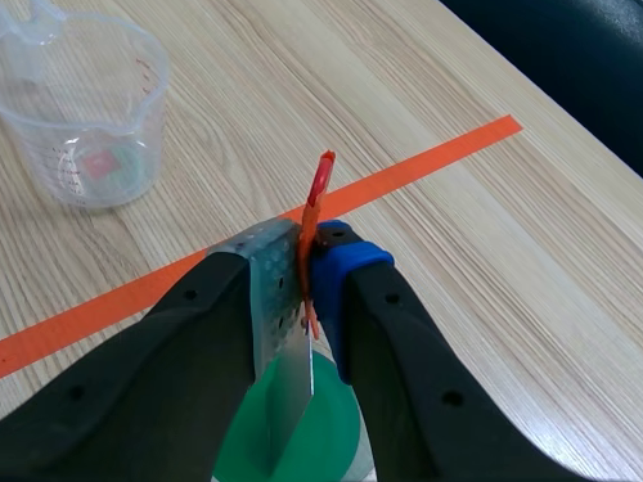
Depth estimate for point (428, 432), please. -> 60 mm.
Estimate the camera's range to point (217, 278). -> 97 mm.
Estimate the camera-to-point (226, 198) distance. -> 341 mm.
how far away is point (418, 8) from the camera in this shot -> 510 mm.
